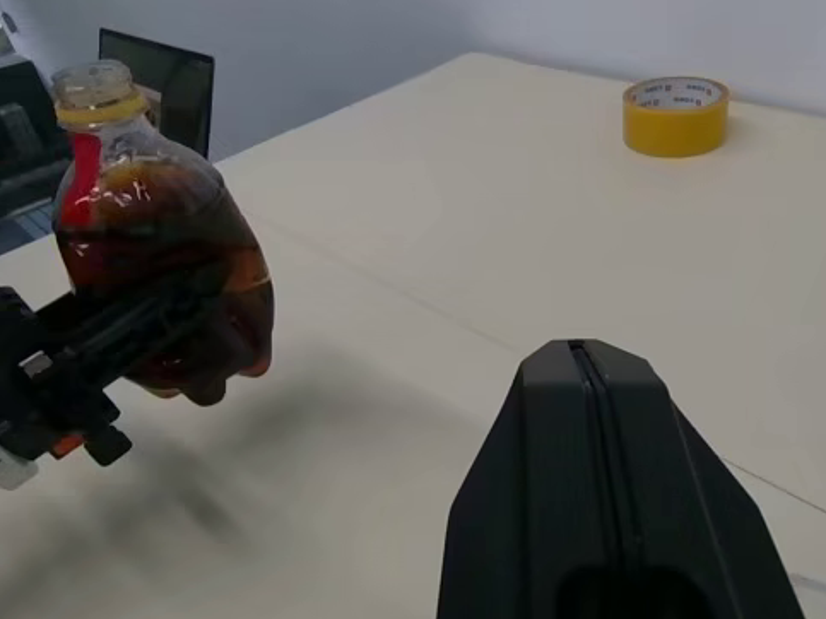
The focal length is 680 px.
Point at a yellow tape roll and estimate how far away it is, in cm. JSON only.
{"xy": [674, 117], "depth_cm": 53.5}
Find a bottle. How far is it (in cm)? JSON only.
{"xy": [142, 207], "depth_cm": 25.2}
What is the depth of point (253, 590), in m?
0.28
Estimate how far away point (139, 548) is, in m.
0.30
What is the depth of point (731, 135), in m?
0.58
